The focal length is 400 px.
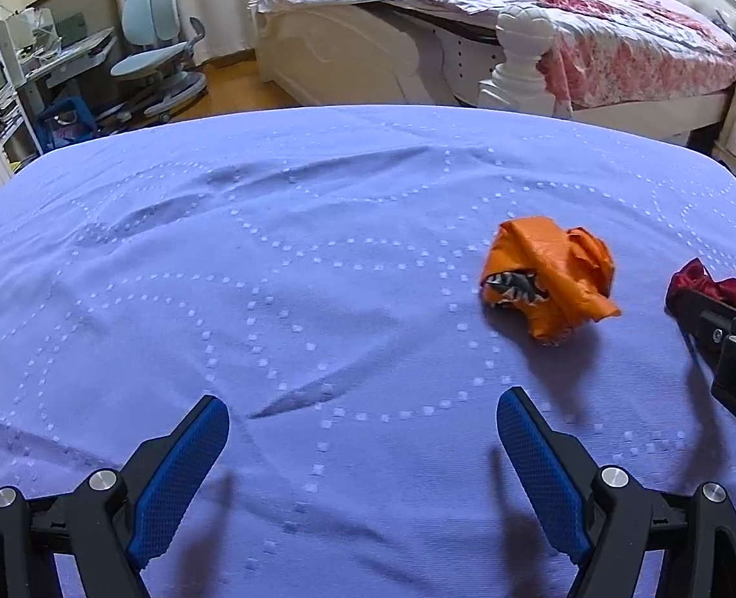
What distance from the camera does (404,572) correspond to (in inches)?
3.75

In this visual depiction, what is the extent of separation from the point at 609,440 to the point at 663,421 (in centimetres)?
2.8

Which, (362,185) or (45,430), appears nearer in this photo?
(45,430)

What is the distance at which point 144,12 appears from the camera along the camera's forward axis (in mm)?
1491

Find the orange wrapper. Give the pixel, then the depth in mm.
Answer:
(549, 280), 123 mm

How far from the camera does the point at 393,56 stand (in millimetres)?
805

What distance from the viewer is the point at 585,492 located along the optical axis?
0.217 feet

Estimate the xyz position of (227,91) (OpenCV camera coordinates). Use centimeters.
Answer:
(-78.8, -117.2, 190.7)

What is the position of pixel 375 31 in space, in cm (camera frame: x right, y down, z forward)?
(2.2, -66.2, 81.4)

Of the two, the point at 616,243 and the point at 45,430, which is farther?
the point at 616,243

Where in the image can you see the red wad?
[703,283]

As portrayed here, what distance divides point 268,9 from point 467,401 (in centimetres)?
187.0

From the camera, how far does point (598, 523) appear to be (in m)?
0.059

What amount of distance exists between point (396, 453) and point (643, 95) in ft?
3.651

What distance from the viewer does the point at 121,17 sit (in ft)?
5.187

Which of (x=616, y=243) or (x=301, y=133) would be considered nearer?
(x=616, y=243)

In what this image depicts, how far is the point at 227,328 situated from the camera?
0.155 m

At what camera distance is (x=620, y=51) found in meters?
0.598
